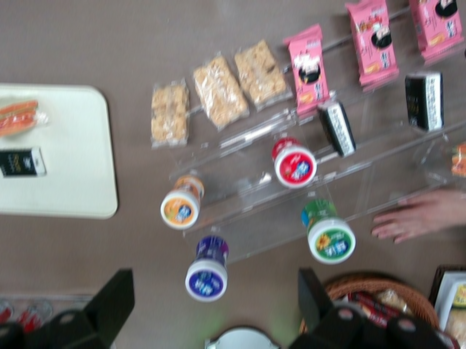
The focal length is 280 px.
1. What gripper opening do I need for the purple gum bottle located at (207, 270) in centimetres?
4.9
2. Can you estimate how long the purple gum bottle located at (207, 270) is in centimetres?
9.1
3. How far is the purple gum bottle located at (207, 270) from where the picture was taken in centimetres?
35.7
